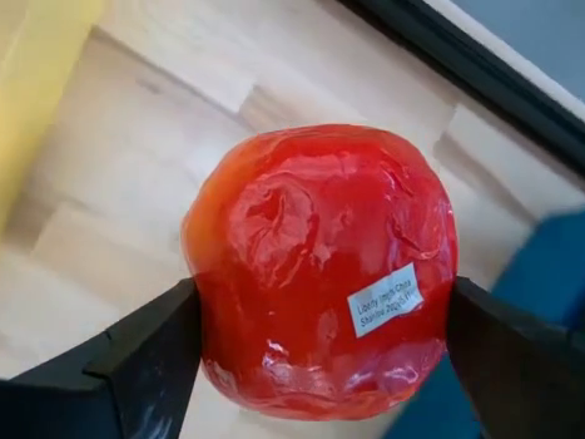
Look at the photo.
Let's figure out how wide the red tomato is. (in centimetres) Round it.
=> 6 centimetres
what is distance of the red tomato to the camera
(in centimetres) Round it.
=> 9 centimetres
